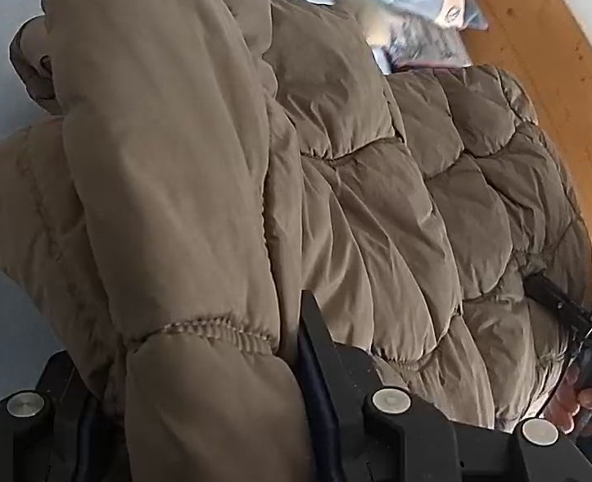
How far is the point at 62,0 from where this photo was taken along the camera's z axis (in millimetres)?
79

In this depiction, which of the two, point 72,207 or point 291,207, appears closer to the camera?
point 72,207

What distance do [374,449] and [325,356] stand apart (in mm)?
24

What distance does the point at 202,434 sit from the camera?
7.4cm

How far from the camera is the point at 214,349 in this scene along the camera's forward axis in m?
0.080

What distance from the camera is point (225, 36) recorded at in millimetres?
101

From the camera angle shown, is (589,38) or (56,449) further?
(589,38)

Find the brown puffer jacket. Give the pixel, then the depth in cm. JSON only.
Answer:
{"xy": [377, 186], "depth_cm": 22.7}

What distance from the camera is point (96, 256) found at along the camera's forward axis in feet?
0.259

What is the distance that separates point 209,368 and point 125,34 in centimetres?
6.1

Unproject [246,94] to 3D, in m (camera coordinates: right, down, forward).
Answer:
(-0.010, -0.031, 0.104)

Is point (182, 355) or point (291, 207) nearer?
point (182, 355)

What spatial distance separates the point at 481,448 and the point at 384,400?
20 mm

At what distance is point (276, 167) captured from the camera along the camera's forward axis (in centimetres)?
11.3

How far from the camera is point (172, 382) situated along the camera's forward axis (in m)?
0.075

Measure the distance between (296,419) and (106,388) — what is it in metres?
0.034

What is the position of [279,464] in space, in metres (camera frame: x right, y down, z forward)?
(-0.002, 0.038, 0.080)

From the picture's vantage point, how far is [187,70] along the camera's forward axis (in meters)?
0.091
